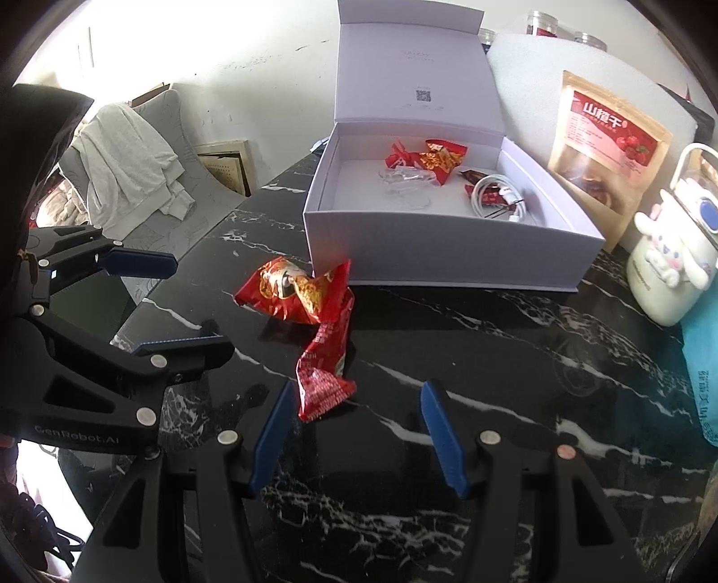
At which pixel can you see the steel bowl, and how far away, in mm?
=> The camera can't see the steel bowl from here.
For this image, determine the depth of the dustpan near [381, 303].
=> The camera can't see the dustpan from here.
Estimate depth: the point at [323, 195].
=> About 204 mm
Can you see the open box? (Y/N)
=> Y
